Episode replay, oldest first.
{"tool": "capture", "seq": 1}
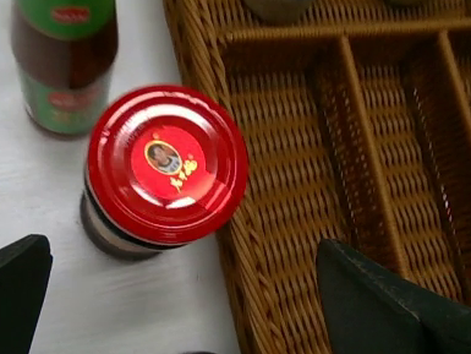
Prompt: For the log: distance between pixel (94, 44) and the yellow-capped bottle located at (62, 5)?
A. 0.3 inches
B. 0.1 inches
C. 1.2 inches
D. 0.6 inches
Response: C

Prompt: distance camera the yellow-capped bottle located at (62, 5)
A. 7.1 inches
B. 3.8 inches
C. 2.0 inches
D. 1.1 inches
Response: A

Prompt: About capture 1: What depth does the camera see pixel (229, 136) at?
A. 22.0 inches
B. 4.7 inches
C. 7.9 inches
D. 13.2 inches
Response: C

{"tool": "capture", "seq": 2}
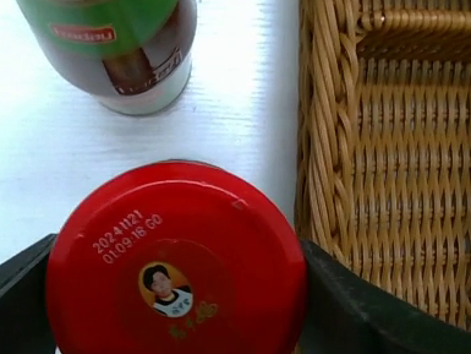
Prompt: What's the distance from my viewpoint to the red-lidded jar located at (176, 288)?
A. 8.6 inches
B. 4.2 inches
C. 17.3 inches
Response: B

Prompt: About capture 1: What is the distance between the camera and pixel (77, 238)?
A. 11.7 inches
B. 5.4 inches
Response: A

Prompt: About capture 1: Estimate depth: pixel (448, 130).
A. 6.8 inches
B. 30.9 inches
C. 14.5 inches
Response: C

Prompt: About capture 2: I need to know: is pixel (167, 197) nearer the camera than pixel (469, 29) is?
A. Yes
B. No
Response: A

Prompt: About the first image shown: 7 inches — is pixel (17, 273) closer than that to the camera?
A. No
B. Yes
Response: B

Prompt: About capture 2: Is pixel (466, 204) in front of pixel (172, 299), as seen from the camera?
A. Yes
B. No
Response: B

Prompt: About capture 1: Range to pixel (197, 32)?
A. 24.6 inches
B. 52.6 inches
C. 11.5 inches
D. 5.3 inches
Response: C

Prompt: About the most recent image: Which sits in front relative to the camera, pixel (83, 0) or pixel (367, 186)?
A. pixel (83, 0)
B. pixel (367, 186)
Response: A

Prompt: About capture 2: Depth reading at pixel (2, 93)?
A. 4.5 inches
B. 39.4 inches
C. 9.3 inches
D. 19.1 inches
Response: C

